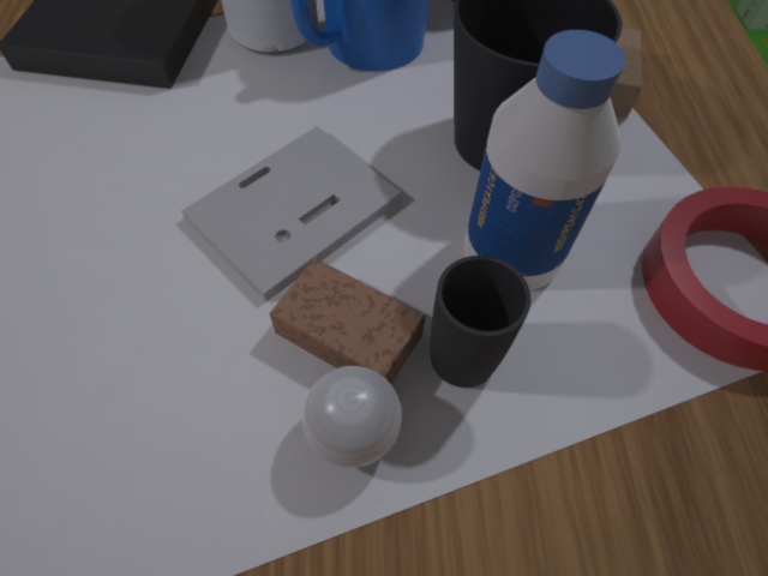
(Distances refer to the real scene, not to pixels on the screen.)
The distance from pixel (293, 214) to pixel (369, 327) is 91mm.
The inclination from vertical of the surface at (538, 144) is 31 degrees.
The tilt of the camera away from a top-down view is 32 degrees.
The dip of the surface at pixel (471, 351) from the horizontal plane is 89 degrees.
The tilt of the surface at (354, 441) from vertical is 43 degrees.
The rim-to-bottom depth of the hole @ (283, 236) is 4mm.
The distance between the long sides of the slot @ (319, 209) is 6mm.
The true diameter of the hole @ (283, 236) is 9mm.
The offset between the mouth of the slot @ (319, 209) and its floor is 5mm.
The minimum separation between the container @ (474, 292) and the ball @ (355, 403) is 26mm.
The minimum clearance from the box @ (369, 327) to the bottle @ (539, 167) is 49mm.
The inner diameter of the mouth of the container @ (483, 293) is 34mm.
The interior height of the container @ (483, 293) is 53mm.
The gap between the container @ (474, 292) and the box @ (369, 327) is 5mm.
